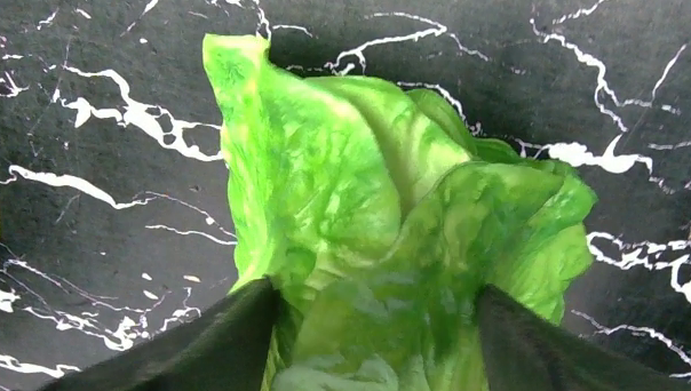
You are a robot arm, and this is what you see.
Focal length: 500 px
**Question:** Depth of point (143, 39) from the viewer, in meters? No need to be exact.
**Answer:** The depth of point (143, 39) is 0.18 m.

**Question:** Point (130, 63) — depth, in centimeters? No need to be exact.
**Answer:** Measured from the camera, point (130, 63) is 19 cm away.

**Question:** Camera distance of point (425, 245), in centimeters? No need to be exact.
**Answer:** The camera is separated from point (425, 245) by 12 cm.

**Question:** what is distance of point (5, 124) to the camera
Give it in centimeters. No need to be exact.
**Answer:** The depth of point (5, 124) is 22 cm.

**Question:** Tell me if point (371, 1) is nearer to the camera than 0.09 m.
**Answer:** no

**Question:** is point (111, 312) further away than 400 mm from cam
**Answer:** no

